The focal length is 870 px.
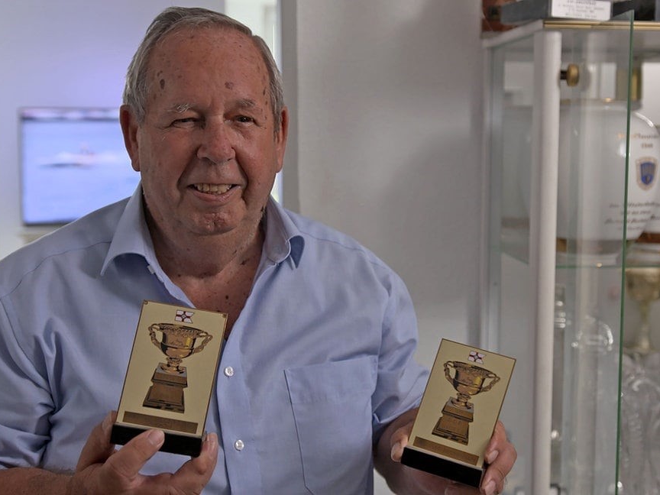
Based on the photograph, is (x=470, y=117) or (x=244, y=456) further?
(x=470, y=117)

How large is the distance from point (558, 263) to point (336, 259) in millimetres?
369

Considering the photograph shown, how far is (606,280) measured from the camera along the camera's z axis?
1.40 meters

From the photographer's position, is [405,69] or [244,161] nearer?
[244,161]

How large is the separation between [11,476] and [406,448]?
20.3 inches

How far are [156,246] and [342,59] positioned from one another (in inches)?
23.7

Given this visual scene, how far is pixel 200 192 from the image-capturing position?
3.95 ft

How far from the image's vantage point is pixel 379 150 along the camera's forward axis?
1749 mm

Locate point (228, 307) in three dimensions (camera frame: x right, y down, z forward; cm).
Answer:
(-15, 9, 134)

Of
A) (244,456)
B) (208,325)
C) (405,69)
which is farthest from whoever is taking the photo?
(405,69)

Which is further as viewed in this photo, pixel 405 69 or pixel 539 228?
pixel 405 69

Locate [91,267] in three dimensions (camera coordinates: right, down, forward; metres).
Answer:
(-0.35, 0.03, 1.28)

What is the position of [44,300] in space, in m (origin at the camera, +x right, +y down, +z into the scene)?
(-0.40, 0.07, 1.24)

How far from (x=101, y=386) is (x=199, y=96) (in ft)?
1.37

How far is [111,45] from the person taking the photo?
5.66 meters

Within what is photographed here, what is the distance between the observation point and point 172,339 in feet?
3.44

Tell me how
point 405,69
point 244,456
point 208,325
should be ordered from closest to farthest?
1. point 208,325
2. point 244,456
3. point 405,69

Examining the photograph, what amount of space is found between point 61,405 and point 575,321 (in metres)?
0.82

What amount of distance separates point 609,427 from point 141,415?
0.78 m

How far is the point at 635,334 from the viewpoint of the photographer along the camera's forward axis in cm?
190

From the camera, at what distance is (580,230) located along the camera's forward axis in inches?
55.9

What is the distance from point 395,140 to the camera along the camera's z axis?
1.75 m

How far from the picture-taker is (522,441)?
1.50 metres
